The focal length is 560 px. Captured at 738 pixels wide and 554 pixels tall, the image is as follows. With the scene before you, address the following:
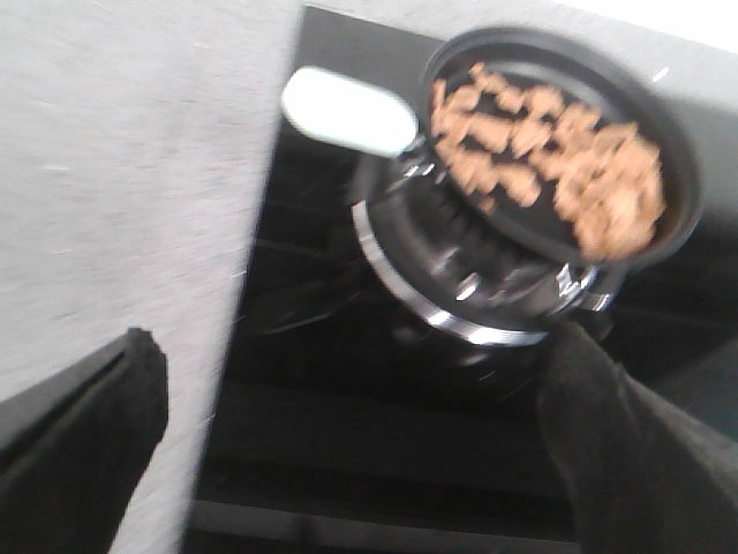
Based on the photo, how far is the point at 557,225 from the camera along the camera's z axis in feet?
0.993

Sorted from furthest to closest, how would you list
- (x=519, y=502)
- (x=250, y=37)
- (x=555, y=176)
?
(x=250, y=37) > (x=555, y=176) > (x=519, y=502)

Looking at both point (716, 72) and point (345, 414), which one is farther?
point (716, 72)

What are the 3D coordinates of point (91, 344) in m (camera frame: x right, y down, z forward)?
(-0.139, 0.047, 0.286)

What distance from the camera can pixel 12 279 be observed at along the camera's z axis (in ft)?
0.963

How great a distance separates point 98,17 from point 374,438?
0.345 metres

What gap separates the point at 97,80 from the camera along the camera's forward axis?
1.229 feet

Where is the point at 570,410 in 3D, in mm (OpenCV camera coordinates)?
(33, 26, 93)

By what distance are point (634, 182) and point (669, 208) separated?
0.077 ft

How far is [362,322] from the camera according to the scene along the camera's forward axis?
324 millimetres

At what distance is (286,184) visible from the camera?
364mm

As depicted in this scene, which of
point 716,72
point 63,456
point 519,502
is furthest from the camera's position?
point 716,72

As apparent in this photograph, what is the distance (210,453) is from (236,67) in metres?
0.267

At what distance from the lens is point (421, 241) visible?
1.131ft

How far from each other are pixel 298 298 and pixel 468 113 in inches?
5.85

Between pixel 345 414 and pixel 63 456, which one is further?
pixel 345 414

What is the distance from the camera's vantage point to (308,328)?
12.39 inches

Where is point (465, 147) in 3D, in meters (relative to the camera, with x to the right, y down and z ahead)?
(0.054, -0.059, 0.322)

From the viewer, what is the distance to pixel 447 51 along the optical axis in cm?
33.4

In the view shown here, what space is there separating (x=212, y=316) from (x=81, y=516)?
23.9 cm

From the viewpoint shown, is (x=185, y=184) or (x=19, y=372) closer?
(x=19, y=372)

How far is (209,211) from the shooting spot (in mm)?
341

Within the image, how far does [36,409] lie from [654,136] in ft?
1.178
